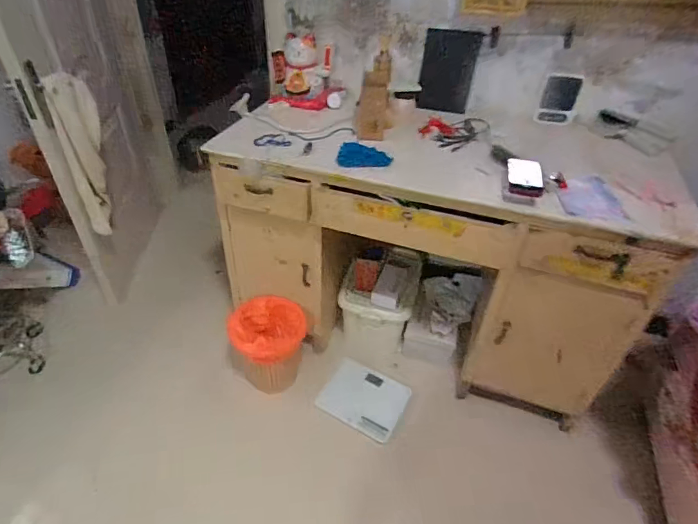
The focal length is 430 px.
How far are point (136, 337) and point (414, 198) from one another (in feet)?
5.161

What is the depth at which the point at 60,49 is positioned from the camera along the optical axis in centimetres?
153.2

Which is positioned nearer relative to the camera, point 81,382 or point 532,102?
point 532,102

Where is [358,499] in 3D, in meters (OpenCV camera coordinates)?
(0.031, 0.842, 1.544)

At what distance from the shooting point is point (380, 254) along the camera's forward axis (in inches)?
66.21

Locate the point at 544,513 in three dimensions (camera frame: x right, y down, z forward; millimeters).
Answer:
(681, 884, 1590)

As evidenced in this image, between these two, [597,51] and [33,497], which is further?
[33,497]

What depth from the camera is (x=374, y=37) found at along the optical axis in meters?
1.680

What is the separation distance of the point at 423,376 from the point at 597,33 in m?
1.330

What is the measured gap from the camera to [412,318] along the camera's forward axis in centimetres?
176.9

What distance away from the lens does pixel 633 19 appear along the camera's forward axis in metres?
1.392

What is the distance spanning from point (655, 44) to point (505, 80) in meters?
0.422

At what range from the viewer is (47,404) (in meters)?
1.795

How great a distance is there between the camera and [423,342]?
1.768 metres

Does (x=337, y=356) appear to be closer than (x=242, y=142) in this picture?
No

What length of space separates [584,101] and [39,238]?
2.643 m

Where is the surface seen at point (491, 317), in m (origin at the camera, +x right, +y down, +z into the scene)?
(0.451, 0.178, 1.430)

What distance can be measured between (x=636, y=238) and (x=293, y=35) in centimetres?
132.2

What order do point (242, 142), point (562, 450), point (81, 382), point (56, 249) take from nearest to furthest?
point (242, 142), point (562, 450), point (81, 382), point (56, 249)

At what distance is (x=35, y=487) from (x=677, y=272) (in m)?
2.414

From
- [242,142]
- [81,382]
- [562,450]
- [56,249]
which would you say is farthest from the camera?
[56,249]

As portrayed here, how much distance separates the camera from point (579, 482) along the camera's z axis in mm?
1564

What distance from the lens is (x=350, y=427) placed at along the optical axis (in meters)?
1.618
